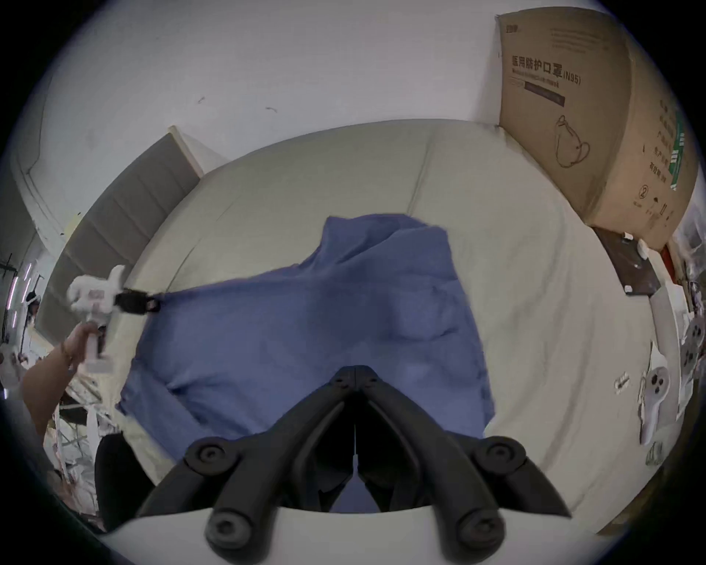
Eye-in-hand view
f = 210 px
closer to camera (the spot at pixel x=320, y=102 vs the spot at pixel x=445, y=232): spot at pixel x=445, y=232
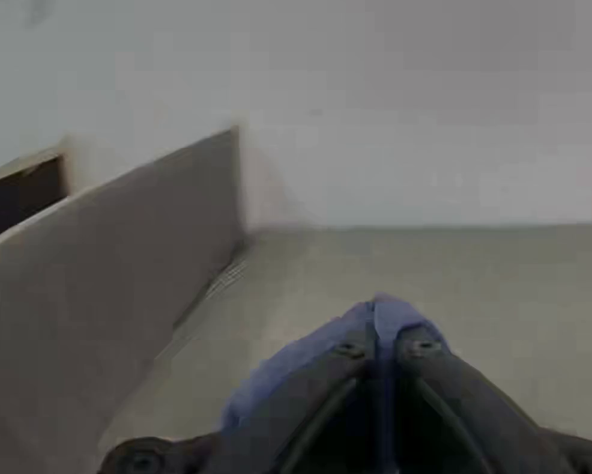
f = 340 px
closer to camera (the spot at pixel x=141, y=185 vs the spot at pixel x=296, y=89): spot at pixel x=141, y=185
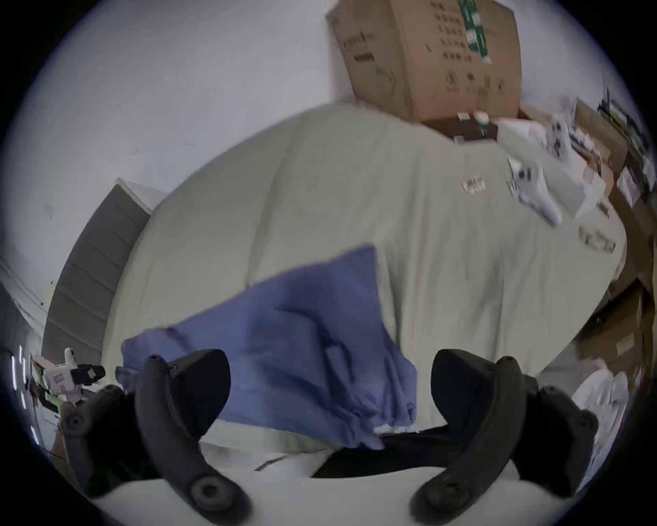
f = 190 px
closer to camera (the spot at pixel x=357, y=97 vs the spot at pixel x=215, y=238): spot at pixel x=215, y=238
